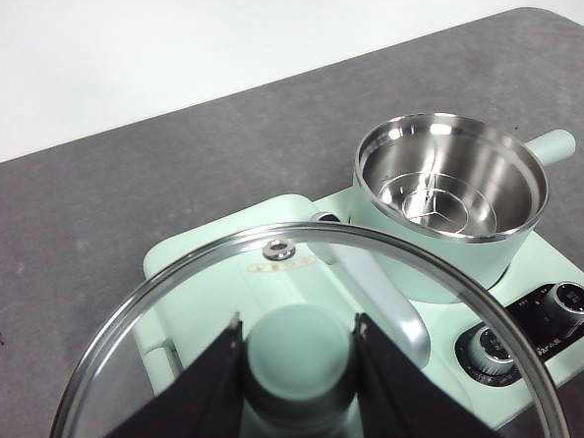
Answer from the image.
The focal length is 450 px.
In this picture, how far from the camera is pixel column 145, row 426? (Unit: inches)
Around 2.9 in.
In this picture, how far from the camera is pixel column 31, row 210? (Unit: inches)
Around 21.2 in.
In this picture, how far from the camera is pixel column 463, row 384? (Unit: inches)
Around 13.2 in.
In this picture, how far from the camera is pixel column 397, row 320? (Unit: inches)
Around 11.7 in.
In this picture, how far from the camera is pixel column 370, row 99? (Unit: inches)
Around 27.4 in.
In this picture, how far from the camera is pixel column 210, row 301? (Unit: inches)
Around 13.8 in.
